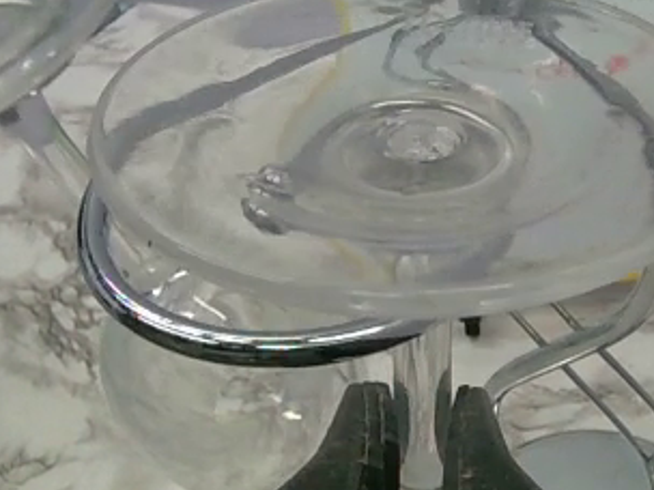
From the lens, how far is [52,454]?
54.3 cm

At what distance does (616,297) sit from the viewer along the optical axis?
0.49 metres

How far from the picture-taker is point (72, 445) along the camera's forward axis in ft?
1.78

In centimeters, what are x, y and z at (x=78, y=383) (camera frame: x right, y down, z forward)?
(-16.1, 9.2, 58.3)

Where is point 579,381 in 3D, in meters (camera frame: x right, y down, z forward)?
(0.141, 0.076, 0.456)

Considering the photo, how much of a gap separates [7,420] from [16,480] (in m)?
0.05

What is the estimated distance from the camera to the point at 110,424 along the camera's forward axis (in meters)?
0.55

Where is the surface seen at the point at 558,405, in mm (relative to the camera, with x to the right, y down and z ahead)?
(129, 90, 456)

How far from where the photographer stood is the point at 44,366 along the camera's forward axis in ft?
1.98

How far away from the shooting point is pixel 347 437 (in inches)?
4.48

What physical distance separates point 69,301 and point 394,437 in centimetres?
56.0

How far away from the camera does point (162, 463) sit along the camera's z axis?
50.6 cm

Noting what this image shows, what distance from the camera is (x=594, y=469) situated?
39.3cm

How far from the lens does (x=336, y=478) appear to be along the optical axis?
0.323 ft
